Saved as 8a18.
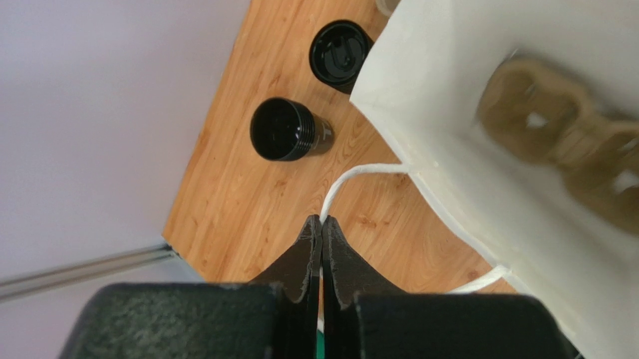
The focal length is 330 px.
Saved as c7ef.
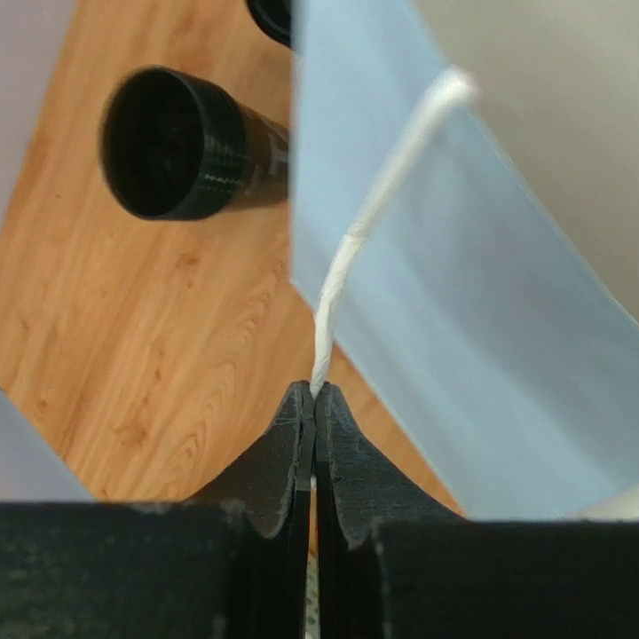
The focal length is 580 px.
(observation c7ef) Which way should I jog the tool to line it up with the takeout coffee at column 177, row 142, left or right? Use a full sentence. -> Relative to the end effector, the takeout coffee at column 177, row 142 falls on the left.
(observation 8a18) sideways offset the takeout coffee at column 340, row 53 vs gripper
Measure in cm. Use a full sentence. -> Measured sideways from the fingers, the position of the takeout coffee at column 340, row 53 is 2.2 centimetres right.
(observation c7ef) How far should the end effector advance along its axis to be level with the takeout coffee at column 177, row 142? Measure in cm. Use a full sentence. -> The approach-axis offset between the TCP and the takeout coffee at column 177, row 142 is 25.6 centimetres.
